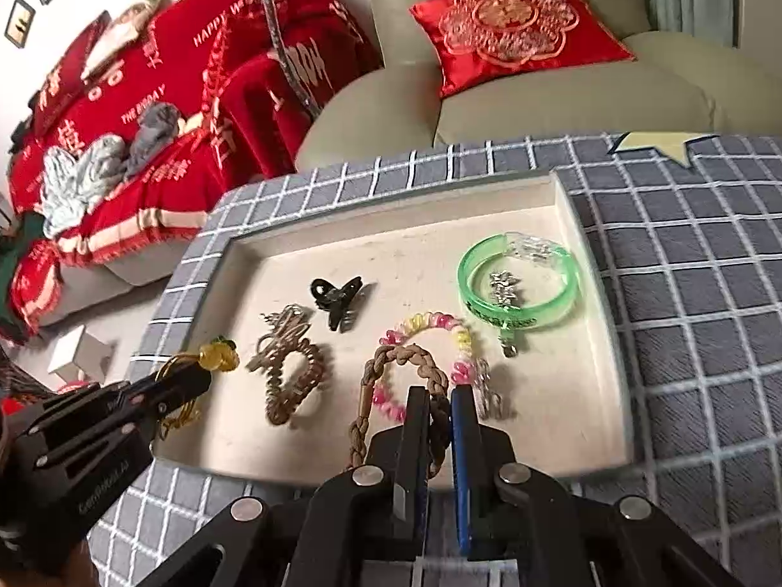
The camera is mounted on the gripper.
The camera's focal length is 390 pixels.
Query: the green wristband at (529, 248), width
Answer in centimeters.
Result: Best guess: 7.3 cm.
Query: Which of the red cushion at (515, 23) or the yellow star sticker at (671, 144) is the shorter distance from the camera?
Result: The yellow star sticker, by the look of it.
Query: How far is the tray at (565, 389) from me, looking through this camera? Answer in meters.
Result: About 0.204 m.
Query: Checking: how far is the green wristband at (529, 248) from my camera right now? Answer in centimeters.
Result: About 26.0 cm.
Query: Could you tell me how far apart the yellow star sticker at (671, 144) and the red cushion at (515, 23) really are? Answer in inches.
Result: I get 22.0 in.
